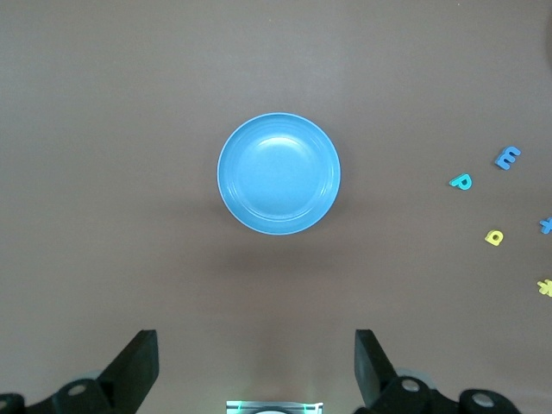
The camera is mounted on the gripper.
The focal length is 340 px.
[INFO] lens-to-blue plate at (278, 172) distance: 21.8 inches.
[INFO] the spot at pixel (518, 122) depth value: 21.4 inches.
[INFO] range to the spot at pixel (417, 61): 20.5 inches.
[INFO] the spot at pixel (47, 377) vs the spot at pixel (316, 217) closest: The spot at pixel (316, 217).
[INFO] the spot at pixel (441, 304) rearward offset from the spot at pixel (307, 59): 3.9 inches.
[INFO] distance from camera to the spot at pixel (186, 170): 22.0 inches.
